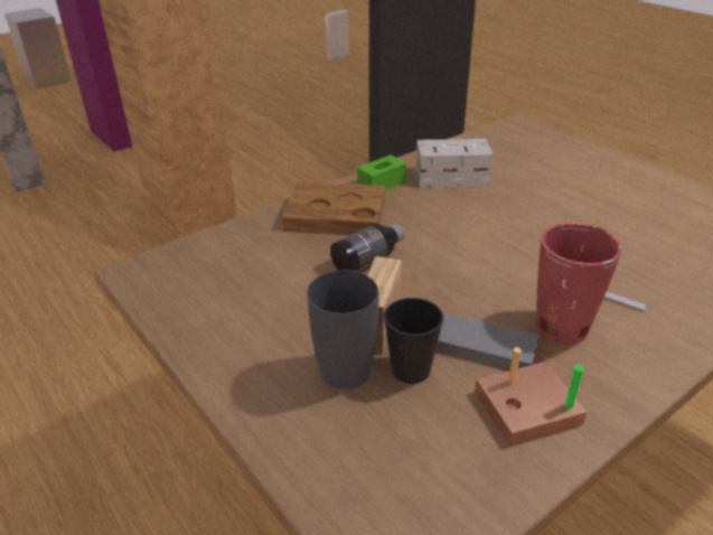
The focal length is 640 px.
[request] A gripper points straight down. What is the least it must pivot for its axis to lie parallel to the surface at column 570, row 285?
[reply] 5 deg
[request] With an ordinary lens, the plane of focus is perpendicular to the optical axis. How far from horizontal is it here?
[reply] 55 deg
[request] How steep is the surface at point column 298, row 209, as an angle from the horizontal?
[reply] 0 deg
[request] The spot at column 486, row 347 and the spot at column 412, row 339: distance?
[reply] 13.4 cm
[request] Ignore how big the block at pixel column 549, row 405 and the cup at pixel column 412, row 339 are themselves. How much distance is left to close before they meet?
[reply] 5.7 cm
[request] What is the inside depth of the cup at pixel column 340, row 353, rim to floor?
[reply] 12.8 cm
